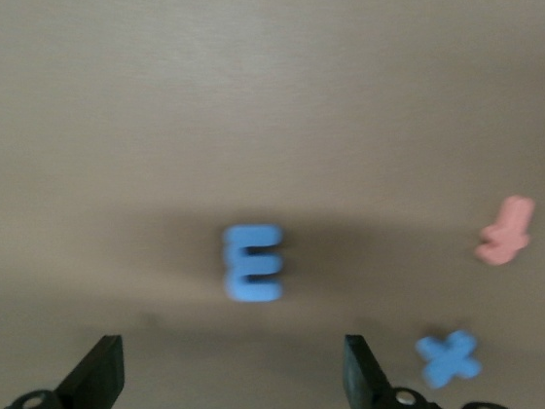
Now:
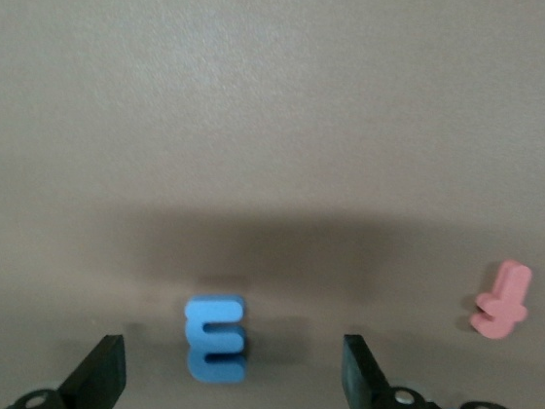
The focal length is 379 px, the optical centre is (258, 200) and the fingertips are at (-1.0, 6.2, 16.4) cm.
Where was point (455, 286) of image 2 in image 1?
[462, 224]
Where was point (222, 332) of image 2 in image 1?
[261, 256]
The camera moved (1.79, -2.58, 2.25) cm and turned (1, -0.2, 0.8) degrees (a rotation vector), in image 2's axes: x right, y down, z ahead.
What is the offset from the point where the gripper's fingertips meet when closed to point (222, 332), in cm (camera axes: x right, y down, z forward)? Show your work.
In image 1: (261, 256)
Lens distortion: small
With the camera's turn undone = (261, 256) rotated by (-1, 0.2, -0.8) degrees = (263, 263)
Shift in y = 263 - 332 = -69 px
Pixels from centre = 263 - 200 = 63 px
Depth = (focal length * move down - pixels from centre * move ahead) / shift = (379 * (-2.58) - 63 * 2.25) / (-69) = (-977.82 - 141.75) / (-69) = -1119.57 / (-69) = 16.2 cm
Right of the camera = (x - centre x) * depth / focal length = (222 - 258) * 16.2 / 379 = -1.5 cm
Down from the camera = (y - centre y) * depth / focal length = (332 - 200) * 16.2 / 379 = 5.6 cm
Offset = (right, down, depth) - fingertips = (-1.5, 5.6, 16.2) - (-1.0, 6.2, 16.4) = (-0.5, -0.6, -0.2) cm
Between the fingers? yes
